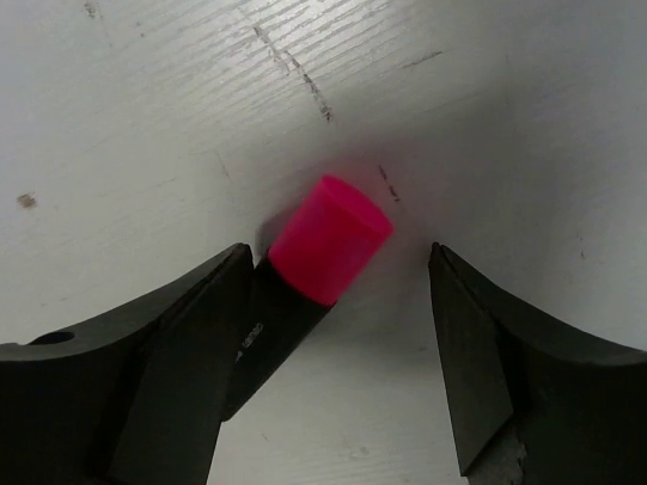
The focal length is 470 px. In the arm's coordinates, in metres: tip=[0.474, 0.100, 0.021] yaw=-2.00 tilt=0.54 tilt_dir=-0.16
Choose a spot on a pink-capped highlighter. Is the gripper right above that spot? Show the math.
Pink-capped highlighter: at (337, 228)
Where the gripper would land: (340, 257)
Error right in the image ≈ 0.002 m
Error up in the image ≈ 0.015 m
Image right, in the arm's axes = (cos(yaw), sin(yaw)) = (cos(-2.00), sin(-2.00)) = (-0.416, -0.909)
Image up, in the arm's axes = (-sin(yaw), cos(yaw)) = (0.909, -0.416)
Move = error right × image right + error up × image up = 0.002 × (-0.416, -0.909) + 0.015 × (0.909, -0.416) = (0.013, -0.008) m
Target = tip + move = (0.474, 0.100) + (0.013, -0.008) = (0.487, 0.092) m
Length of the move = √(0.013² + (-0.008)²) = 0.015 m
Lined up (within 0.02 m)? 0.015 < 0.02, so yes
